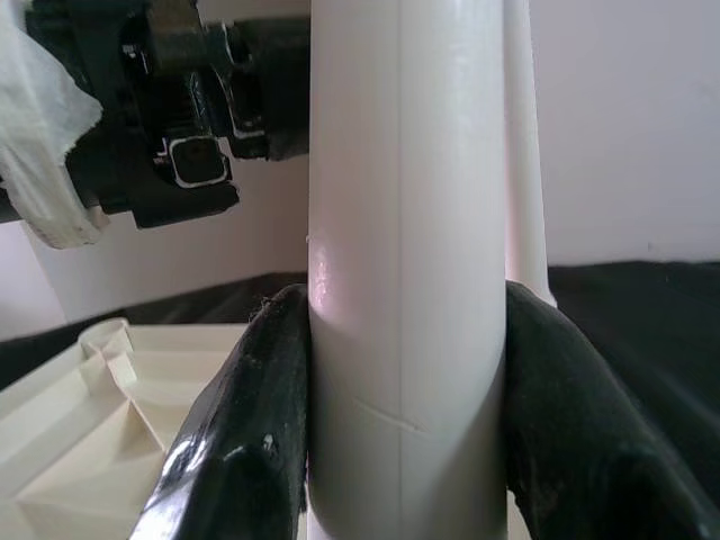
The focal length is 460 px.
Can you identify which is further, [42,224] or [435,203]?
[42,224]

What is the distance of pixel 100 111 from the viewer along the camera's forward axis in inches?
3.91

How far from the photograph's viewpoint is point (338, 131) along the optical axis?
71mm

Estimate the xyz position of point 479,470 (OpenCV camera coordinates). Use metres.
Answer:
(0.018, 0.030, 0.067)

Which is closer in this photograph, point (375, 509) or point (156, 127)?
point (375, 509)

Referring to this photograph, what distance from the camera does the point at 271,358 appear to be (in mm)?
66

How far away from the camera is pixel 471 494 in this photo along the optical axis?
66 millimetres

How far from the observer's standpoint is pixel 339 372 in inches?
2.77

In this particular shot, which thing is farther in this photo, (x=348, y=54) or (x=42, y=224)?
(x=42, y=224)

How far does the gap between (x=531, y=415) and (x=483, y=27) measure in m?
0.058

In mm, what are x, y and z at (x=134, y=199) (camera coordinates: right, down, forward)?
(-55, -16, 110)

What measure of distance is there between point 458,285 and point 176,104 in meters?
0.078

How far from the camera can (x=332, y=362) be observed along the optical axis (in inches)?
2.81

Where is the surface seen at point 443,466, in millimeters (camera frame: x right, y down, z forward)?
(12, 29, 65)

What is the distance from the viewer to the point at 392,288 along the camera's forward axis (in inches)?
2.61

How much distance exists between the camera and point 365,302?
6.8cm

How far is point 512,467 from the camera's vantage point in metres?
0.067

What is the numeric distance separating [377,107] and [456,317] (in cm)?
3.3

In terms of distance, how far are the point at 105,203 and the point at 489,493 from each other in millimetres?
102
